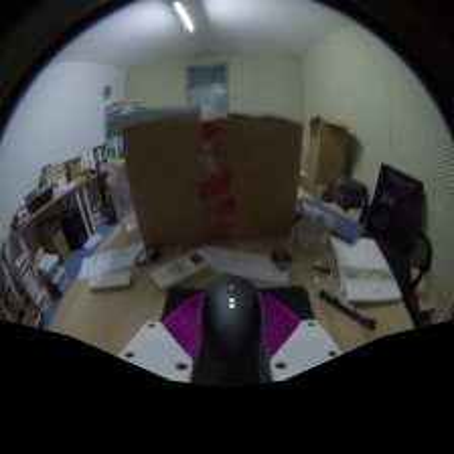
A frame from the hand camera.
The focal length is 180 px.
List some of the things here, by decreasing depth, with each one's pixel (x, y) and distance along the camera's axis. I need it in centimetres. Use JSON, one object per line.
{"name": "cardboard box", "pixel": [315, 191], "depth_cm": 184.4}
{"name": "cardboard box", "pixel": [329, 138], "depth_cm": 153.9}
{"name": "clear glass cup", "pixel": [311, 234], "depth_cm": 43.7}
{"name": "clear plastic bottle", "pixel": [118, 177], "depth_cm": 42.6}
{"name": "white paper sheet", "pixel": [116, 260], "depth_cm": 39.2}
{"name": "white paper sheet", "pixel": [254, 266], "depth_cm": 38.2}
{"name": "cardboard box", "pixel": [185, 191], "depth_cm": 37.6}
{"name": "white remote control", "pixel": [175, 272], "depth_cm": 34.3}
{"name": "white remote control", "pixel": [122, 278], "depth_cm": 32.1}
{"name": "white notebook", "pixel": [365, 276], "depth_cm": 29.4}
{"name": "black mouse pad", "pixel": [294, 298], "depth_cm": 28.5}
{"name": "black marker pen", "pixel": [347, 307], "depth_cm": 24.2}

